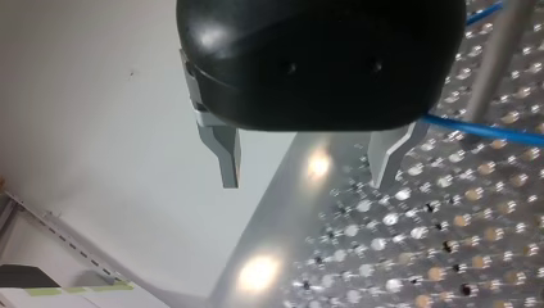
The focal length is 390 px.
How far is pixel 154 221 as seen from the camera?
1.11 m

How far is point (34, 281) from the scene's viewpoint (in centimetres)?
97.8

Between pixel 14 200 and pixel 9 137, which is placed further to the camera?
pixel 9 137

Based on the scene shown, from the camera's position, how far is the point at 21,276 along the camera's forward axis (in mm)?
970

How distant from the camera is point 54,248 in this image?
119.3 cm

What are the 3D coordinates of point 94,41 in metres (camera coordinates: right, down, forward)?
(-0.637, -0.435, 1.370)

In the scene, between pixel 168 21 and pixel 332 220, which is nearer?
pixel 332 220

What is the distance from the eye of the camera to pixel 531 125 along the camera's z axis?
262 millimetres

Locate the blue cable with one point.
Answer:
(488,131)

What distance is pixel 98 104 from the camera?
1289 mm

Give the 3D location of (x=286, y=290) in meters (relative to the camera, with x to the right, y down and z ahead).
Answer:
(0.007, 0.089, 0.280)

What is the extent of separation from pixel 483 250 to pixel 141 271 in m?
1.00

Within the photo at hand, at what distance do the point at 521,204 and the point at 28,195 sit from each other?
4.595 ft

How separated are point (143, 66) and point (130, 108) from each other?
14.9 centimetres

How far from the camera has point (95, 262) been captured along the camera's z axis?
1122 millimetres

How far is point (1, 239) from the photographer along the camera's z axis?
126.7 centimetres

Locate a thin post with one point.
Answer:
[497,58]

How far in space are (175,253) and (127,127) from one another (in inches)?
17.20

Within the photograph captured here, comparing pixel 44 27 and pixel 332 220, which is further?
pixel 44 27
